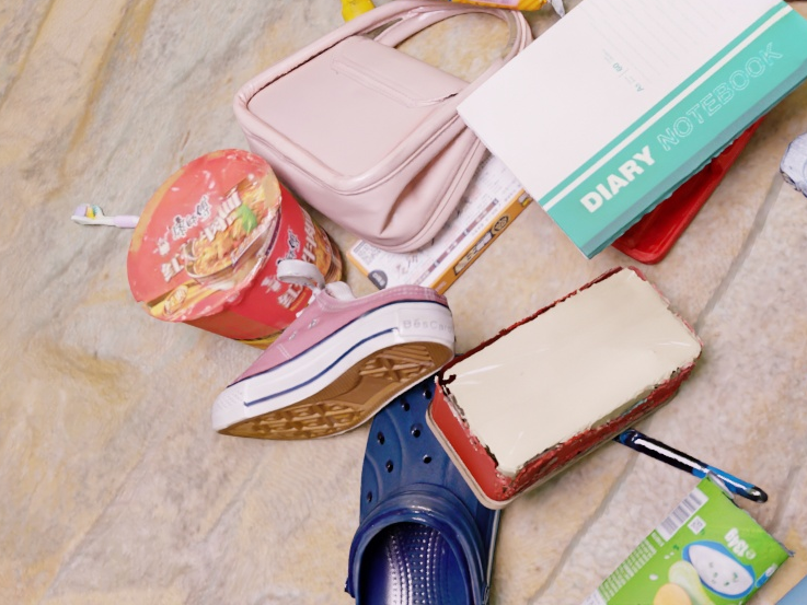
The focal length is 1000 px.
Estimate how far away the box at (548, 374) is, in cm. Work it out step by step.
Edges: (448, 456), (676, 313)
Actual span across the line of sight ≈ 17.3 cm
Span in the image = √((676 - 448)² + (456 - 313)²) = 269 px
Depth = focal length × actual span / span in the image = 1000 × 17.3 / 269 = 64.3 cm
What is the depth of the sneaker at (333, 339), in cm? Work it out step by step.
Edges: (213, 427), (443, 297)
Actual span across the line of sight ≈ 18.6 cm
Span in the image = √((443 - 213)² + (427 - 297)²) = 264 px
Depth = focal length × actual span / span in the image = 1000 × 18.6 / 264 = 70.5 cm
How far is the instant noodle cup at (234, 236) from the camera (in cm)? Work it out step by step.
Edges: (159, 188), (285, 327)
Actual span across the line of sight ≈ 14.3 cm
Span in the image = √((285 - 159)² + (327 - 188)²) = 188 px
Depth = focal length × actual span / span in the image = 1000 × 14.3 / 188 = 76.1 cm
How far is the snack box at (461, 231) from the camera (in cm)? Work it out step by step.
Edges: (372, 284), (523, 188)
Actual span across the line of sight ≈ 13.9 cm
Span in the image = √((523 - 372)² + (284 - 188)²) = 179 px
Depth = focal length × actual span / span in the image = 1000 × 13.9 / 179 = 77.7 cm
